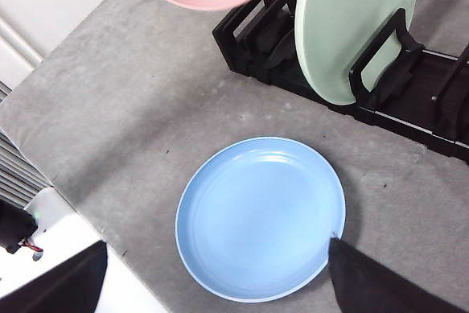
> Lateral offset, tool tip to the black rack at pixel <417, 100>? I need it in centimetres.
23.2 centimetres to the right, roughly.
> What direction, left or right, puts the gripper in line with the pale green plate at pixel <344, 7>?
Easy: right.
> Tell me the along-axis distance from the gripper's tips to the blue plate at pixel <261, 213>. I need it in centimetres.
Approx. 27.4 centimetres.
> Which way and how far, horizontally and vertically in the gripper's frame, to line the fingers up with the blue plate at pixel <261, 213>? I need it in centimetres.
Aligning the claw with the blue plate at pixel <261, 213> in the gripper's frame takes 5.1 centimetres to the right and 13.8 centimetres down.
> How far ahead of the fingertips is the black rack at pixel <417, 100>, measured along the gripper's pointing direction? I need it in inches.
12.4 inches more.
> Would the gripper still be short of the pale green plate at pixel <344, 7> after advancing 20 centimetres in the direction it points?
yes
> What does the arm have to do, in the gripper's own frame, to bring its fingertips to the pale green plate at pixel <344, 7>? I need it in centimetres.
Move 13.6 centimetres to the right, 8.7 centimetres up and 32.2 centimetres forward.
